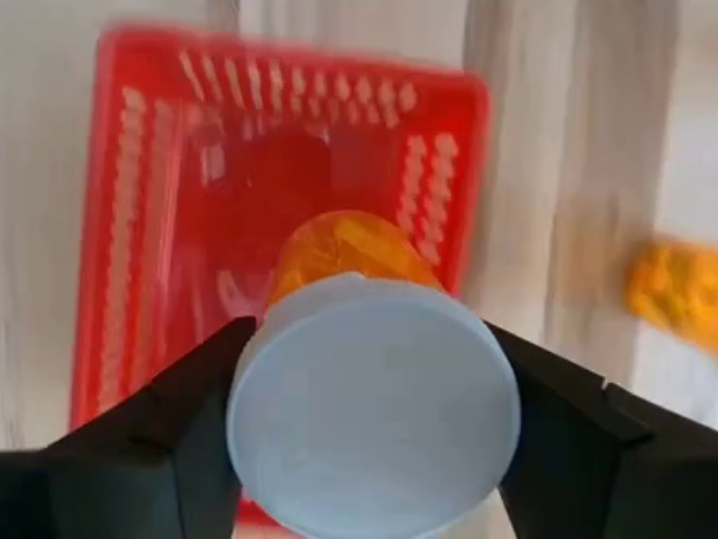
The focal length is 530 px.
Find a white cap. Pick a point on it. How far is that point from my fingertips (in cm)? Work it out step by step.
Where the fingertips would meet: pixel (369, 336), depth ≈ 10.9 cm
White cap: pixel (375, 406), depth ≈ 7.7 cm
Forward = object depth - fingertip depth = 7.7 - 10.9 = -3.2 cm
Right of the fingertips ≈ -0.2 cm
Down from the fingertips ≈ 0.5 cm
Straight-line distance = √(forward² + right² + down²) = √((-3.2)² + (-0.2)² + 0.5²) = 3.2 cm
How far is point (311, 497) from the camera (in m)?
0.08
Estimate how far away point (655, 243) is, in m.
0.22
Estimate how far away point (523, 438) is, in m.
0.08
